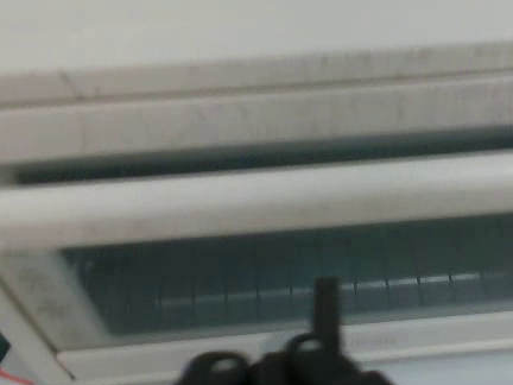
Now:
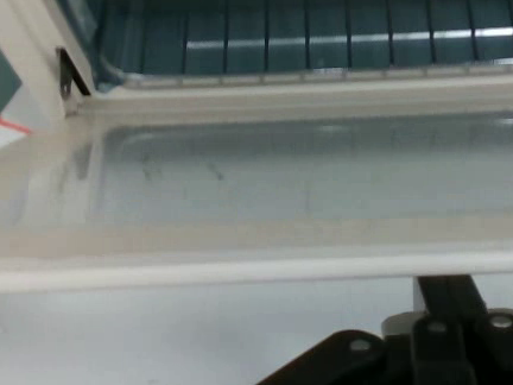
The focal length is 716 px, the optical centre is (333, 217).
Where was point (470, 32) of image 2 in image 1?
[388, 282]
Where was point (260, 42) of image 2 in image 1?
[221, 296]
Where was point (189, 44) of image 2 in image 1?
[162, 302]
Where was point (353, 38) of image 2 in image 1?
[295, 290]
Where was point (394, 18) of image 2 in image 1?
[328, 271]
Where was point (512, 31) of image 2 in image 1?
[420, 281]
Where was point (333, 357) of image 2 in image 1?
on the gripper
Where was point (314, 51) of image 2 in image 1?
[264, 303]
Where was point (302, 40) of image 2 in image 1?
[254, 294]
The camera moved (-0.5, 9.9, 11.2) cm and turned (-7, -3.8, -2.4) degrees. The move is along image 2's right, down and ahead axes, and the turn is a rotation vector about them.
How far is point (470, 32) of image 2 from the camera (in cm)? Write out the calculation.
In image 1: (388, 282)
Lens distortion: small
With the camera's turn undone = (388, 282) rotated by (7, 3.8, 2.4) degrees = (435, 198)
Disparity in y = 198 - 32 = 166 px
Pixels from centre = 198 - 217 = -19 px
Depth = (focal length * move down - pixels from centre * move ahead) / disparity = (716 * 9.9 - (-19) * 11.2) / 166 = (7088.4 - (-212.8)) / 166 = 7301.2 / 166 = 44.0 cm
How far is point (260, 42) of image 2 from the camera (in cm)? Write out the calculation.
In image 1: (221, 296)
Lens distortion: small
With the camera's turn undone = (221, 296) rotated by (7, 3.8, 2.4) degrees = (268, 204)
Disparity in y = 204 - 42 = 162 px
Pixels from centre = 204 - 217 = -13 px
Depth = (focal length * move down - pixels from centre * move ahead) / disparity = (716 * 9.9 - (-13) * 11.2) / 162 = (7088.4 - (-145.6)) / 162 = 7234 / 162 = 44.7 cm
